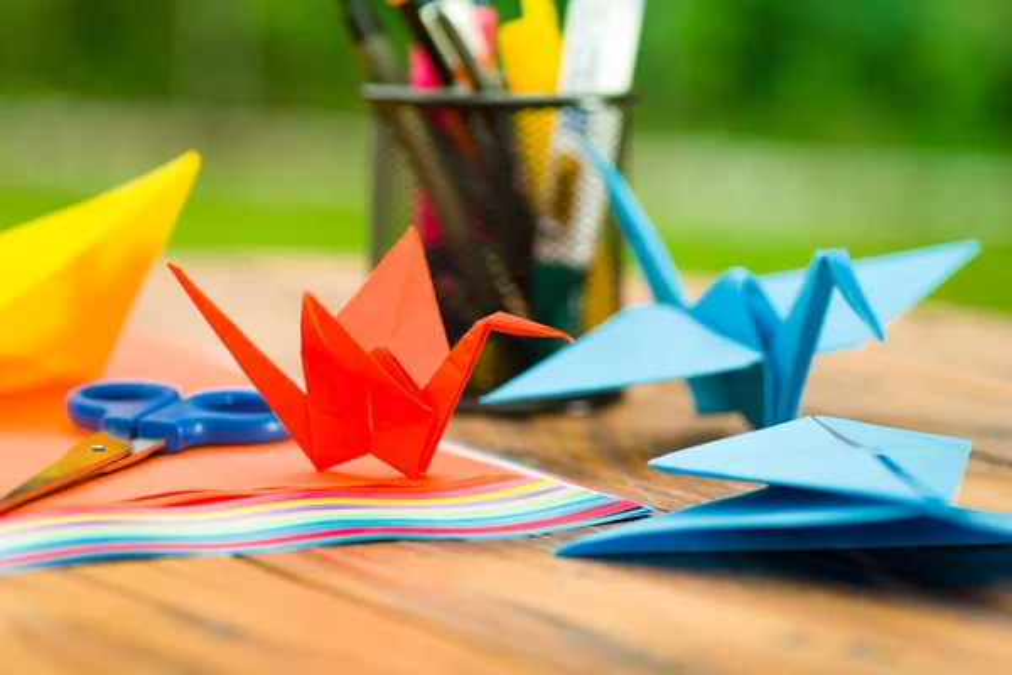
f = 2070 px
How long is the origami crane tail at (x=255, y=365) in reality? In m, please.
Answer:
About 0.06 meters.
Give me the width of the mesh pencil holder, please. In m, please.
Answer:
Close to 0.08 meters.
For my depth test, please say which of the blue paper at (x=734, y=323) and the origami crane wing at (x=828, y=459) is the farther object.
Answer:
The blue paper is the more distant one.
